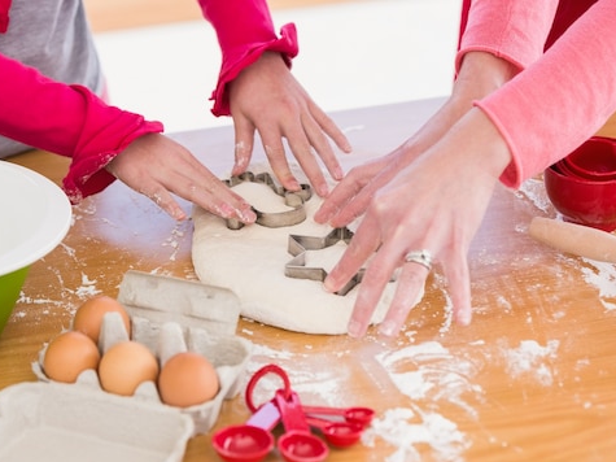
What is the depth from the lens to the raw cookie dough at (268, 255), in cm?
125.7
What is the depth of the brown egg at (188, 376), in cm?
97.4
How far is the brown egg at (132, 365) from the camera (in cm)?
98.9
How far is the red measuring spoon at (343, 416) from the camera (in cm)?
100.1
